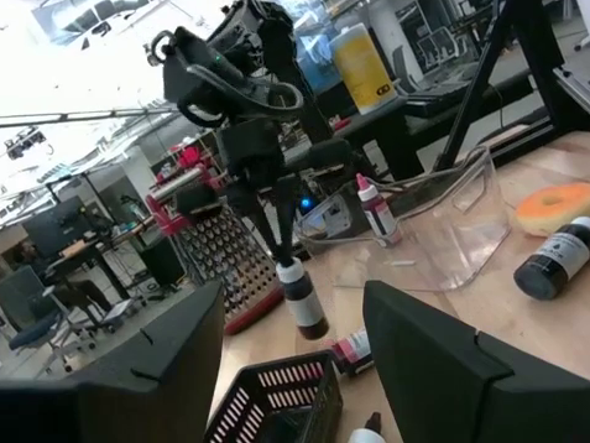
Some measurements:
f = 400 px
Prompt: Which sits further from the lens, the spot at pixel 466,271 or the spot at pixel 429,58?
1) the spot at pixel 466,271
2) the spot at pixel 429,58
Response: 2

Prompt: Which sits further from the lens, the spot at pixel 259,404 or the spot at pixel 58,248?
1) the spot at pixel 58,248
2) the spot at pixel 259,404
Response: 1

Prompt: Which sits further from the lens, the spot at pixel 4,66 or the spot at pixel 95,38?
1) the spot at pixel 4,66
2) the spot at pixel 95,38
Response: 2

Prompt: Along the viewing direction, how far away is the spot at pixel 113,295?
1) 0.8 meters
2) 4.1 meters
3) 1.4 meters
4) 2.4 meters
Response: 2

Prompt: Taking depth into account, what's the distance between the spot at pixel 113,295 and the spot at pixel 259,404?
1) 4.2 meters
2) 2.1 meters
Response: 1

